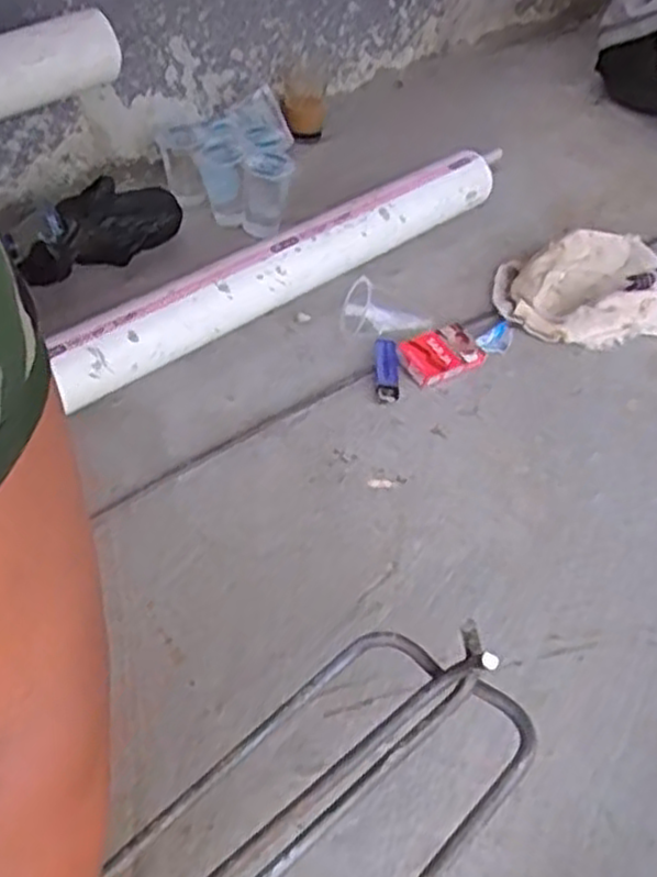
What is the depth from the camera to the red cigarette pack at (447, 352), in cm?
90.2
